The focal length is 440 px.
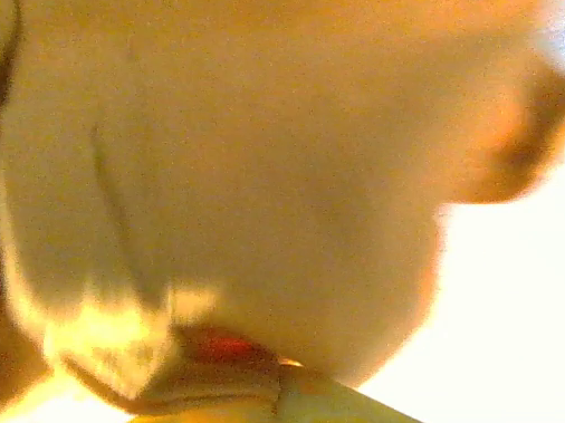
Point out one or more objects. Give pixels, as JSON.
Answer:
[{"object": "cloth", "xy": [224, 164]}]

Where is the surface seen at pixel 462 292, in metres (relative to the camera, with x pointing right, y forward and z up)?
(0.069, 0.167, -0.031)

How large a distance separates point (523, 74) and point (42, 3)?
0.452ft

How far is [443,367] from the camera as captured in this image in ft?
0.56

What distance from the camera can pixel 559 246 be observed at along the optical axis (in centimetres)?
17.5

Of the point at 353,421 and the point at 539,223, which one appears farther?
the point at 539,223

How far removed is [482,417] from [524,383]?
0.02m

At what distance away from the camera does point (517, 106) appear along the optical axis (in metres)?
0.14

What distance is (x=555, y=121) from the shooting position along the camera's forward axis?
137 mm

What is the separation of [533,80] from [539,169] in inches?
1.11

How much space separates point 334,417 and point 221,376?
2.3 centimetres

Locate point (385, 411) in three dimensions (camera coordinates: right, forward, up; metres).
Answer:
(0.017, 0.070, -0.033)

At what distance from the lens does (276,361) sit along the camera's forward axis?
0.09 metres

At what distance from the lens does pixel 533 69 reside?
140mm

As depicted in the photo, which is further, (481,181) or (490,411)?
(490,411)

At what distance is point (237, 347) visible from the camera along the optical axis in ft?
0.28

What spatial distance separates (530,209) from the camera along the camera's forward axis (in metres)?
0.17

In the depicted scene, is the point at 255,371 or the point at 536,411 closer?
the point at 255,371
